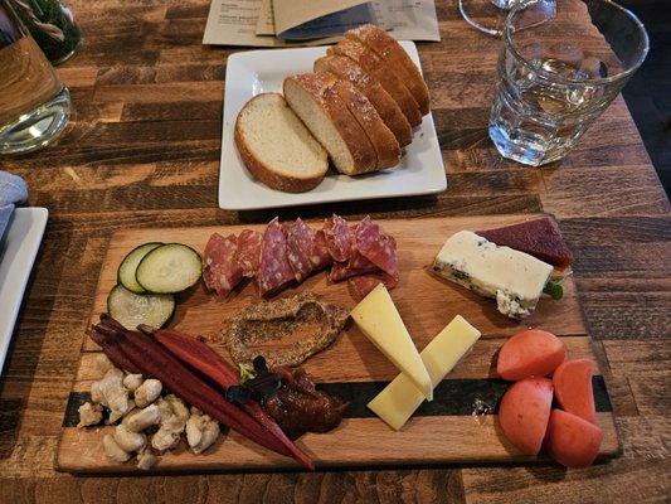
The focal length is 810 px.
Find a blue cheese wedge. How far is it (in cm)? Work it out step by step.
Location: (494, 272)
Edges: (441, 248), (541, 292)
Apparent size = √((541 − 441)² + (292 − 248)²) = 109 px
Actual size ≈ 8.0 cm
Distance = focal length × actual size / apparent size = 810 × 8.0 / 109 = 59.4 cm
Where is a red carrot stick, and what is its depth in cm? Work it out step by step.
Location: (180, 381)
Edges: (100, 323), (288, 454)
Apparent size = √((288 − 100)² + (454 − 323)²) = 229 px
Actual size ≈ 15.8 cm
Distance = focal length × actual size / apparent size = 810 × 15.8 / 229 = 55.9 cm
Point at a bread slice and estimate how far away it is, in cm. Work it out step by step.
Location: (330, 122)
Edges: (293, 76), (368, 171)
Apparent size = √((368 − 293)² + (171 − 76)²) = 121 px
Actual size ≈ 9.7 cm
Distance = focal length × actual size / apparent size = 810 × 9.7 / 121 = 64.9 cm
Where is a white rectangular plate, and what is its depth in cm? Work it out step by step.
Location: (332, 185)
Edges: (224, 112), (446, 185)
Apparent size = √((446 − 224)² + (185 − 112)²) = 234 px
Actual size ≈ 19.0 cm
Distance = focal length × actual size / apparent size = 810 × 19.0 / 234 = 65.8 cm
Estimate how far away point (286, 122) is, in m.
0.681
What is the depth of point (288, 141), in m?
0.671
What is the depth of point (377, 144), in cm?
63.6
